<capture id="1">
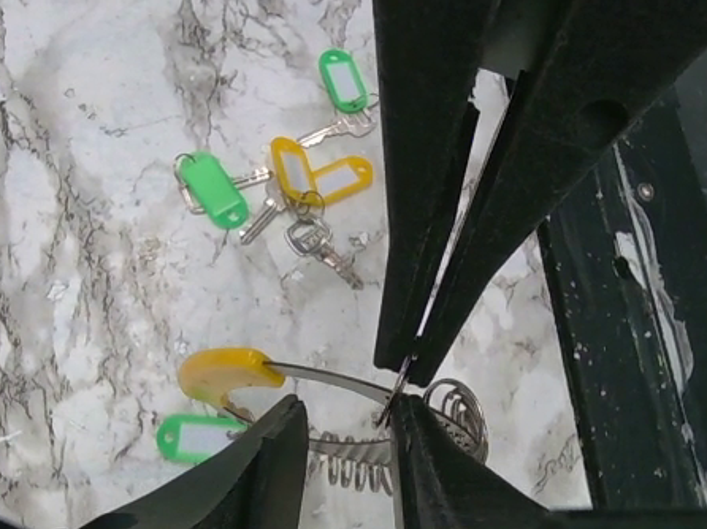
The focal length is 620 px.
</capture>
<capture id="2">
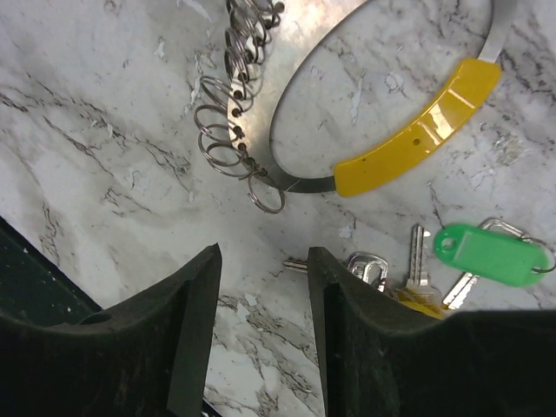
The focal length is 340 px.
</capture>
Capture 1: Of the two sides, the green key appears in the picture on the left.
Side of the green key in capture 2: right.
